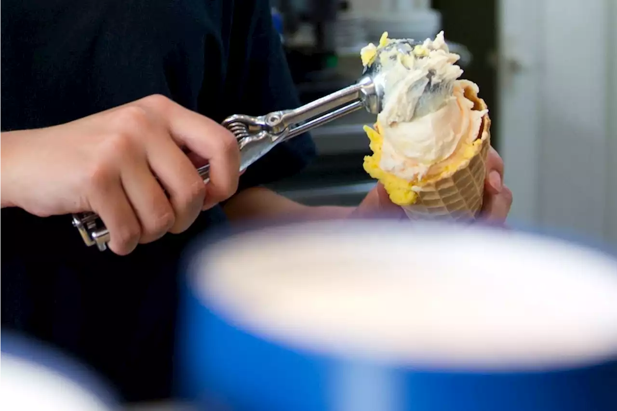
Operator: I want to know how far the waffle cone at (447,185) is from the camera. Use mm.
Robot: 581mm.
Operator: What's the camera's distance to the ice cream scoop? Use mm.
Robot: 524mm.
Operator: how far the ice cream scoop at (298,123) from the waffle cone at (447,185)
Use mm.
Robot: 105mm.
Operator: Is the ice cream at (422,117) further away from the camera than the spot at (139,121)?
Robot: Yes.
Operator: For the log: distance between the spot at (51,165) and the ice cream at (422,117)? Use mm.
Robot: 205mm.
